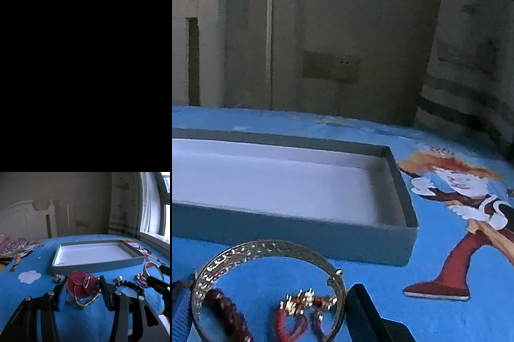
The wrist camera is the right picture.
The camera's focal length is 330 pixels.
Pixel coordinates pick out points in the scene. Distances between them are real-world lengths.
the spot at pixel [243, 91] distance from the spot at pixel [428, 102] ... 601mm
depth reading for the spot at pixel [191, 34] ... 968mm
depth to the spot at pixel [256, 275] ... 203mm
